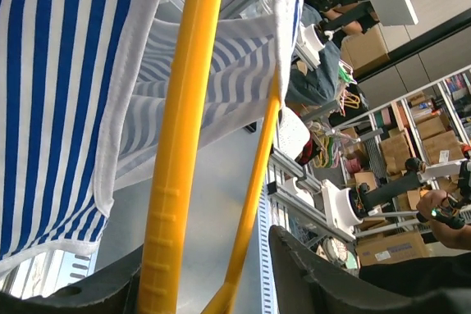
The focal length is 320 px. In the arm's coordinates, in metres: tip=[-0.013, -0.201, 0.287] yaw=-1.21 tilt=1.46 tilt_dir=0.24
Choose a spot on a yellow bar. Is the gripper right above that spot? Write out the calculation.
Yellow bar: pixel (181, 147)
Going straight down, the gripper lands at: (11, 300)
Gap right in the picture ≈ -0.063 m, ignoring height (the point only appears right of the landing spot because of the viewpoint)
Gap up in the picture ≈ -0.014 m, ignoring height (the point only appears above the landing spot because of the viewpoint)
Picture right, in the arm's axes = (cos(yaw), sin(yaw)) = (cos(-1.21), sin(-1.21)) = (0.353, -0.936)
Picture up, in the arm's axes = (-sin(yaw), cos(yaw)) = (0.936, 0.353)
Move = gap right × picture right + gap up × picture up = -0.063 × (0.353, -0.936) + (-0.014) × (0.936, 0.353) = (-0.035, 0.054) m
Goal = tip + move = (-0.013, -0.201) + (-0.035, 0.054) = (-0.048, -0.147) m
Distance to move = √((-0.035)² + 0.054²) = 0.064 m
Lined up (within 0.02 m)? 0.064 ≥ 0.02, so no
